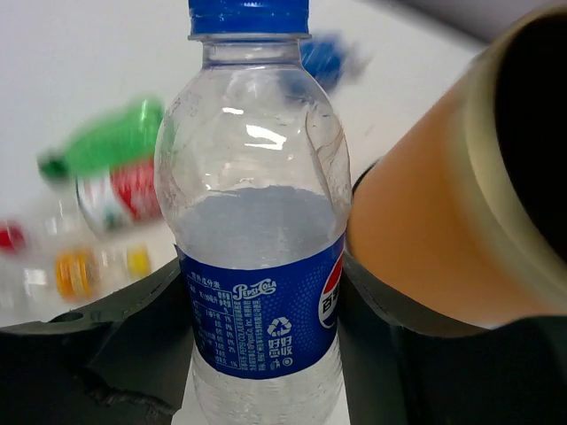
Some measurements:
Which side should I shove the bin near [416, 230] from, left or right, so it slides out of the frame across the more distant side edge? Answer in JSON.
Answer:
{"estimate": "right"}
Starting at the middle of the photo, does the path to the bin near [416, 230] head towards or away from the left border? Answer in JSON.
Answer:
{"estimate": "away from"}
